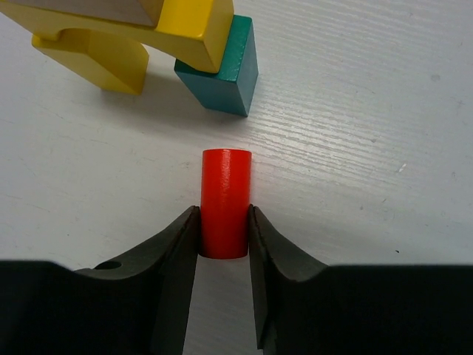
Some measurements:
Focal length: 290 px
**After rotating the image 180 degrees, would the teal cube located at <227, 90> be shown lower than the red cylinder located at <225, 166>?**
Yes.

**Considering only the yellow block located at <191, 32> and the red cylinder located at <225, 166>, is the red cylinder located at <225, 166> in the foreground or the background?**
The background.

